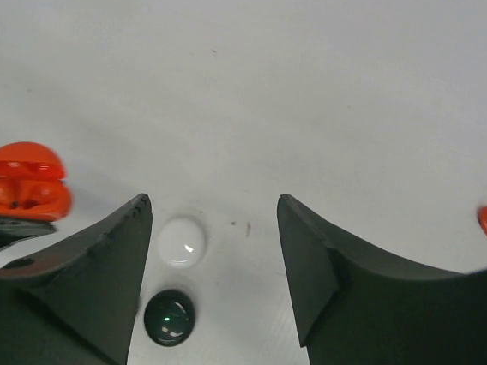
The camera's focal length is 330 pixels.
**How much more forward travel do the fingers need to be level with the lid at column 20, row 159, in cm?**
Around 3.7 cm to go.

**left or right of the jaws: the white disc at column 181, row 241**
The white disc at column 181, row 241? left.

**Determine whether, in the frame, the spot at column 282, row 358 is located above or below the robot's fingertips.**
The spot at column 282, row 358 appears below the robot's fingertips in the frame.

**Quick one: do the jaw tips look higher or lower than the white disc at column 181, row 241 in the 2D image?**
In the 2D image, the jaw tips appear higher than the white disc at column 181, row 241.

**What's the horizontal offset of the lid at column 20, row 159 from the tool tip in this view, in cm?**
10.9 cm to the left or so.

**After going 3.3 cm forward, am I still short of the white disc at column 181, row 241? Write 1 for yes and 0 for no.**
1

